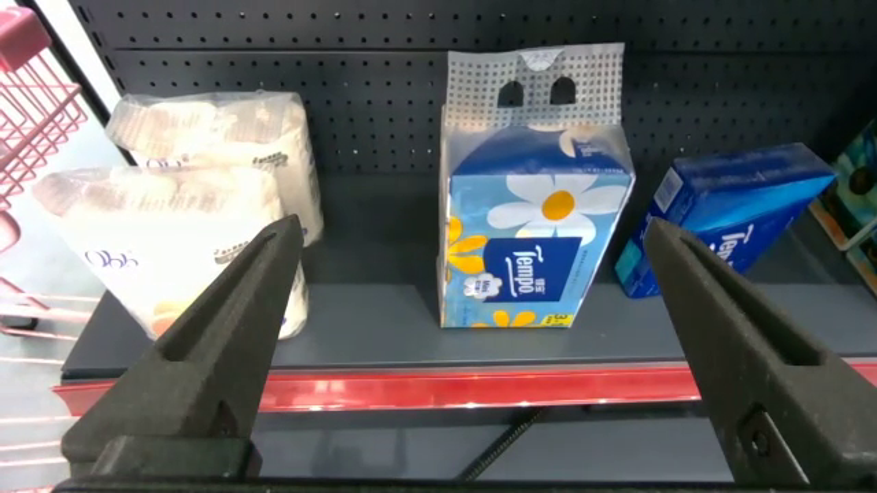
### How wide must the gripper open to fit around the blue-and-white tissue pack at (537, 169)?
About 138mm.

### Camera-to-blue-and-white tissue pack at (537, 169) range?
About 317mm.

